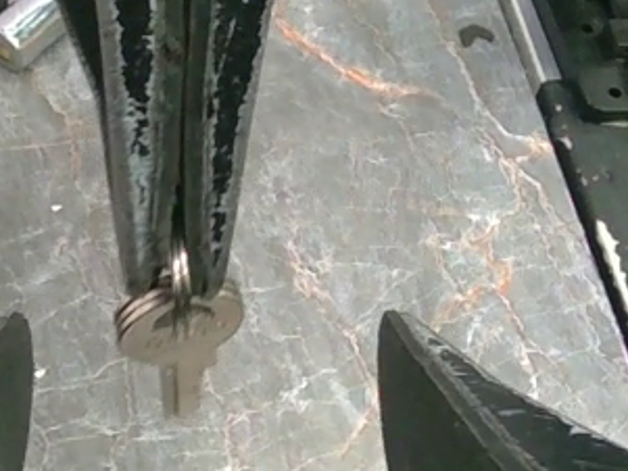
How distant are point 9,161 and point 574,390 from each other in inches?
9.50

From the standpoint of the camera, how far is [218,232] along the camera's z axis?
111mm

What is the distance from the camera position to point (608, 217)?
39.5cm

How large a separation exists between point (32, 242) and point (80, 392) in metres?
0.067

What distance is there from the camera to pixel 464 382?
115 mm

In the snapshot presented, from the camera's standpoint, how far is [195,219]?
10.9 cm

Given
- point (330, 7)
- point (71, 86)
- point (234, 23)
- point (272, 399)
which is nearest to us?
point (234, 23)

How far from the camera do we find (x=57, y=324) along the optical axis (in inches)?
13.04

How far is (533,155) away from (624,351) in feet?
0.312

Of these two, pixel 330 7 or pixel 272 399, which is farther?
pixel 330 7

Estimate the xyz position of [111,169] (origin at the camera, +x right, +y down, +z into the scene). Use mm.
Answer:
(-25, -8, 107)

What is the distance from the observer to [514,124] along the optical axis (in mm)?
416

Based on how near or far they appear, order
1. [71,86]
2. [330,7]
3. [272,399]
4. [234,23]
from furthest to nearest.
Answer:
1. [330,7]
2. [71,86]
3. [272,399]
4. [234,23]

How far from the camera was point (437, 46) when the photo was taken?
43.6 cm

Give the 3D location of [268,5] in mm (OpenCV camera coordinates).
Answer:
(-5, -25, 98)

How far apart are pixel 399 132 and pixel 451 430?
11.95 inches

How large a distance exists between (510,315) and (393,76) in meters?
0.127

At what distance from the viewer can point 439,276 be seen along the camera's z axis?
0.368 meters

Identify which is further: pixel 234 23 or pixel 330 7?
pixel 330 7

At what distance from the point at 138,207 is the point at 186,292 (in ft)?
0.052

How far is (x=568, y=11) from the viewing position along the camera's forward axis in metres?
0.445

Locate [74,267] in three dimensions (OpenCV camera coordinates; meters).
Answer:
(-0.094, 0.013, 0.344)
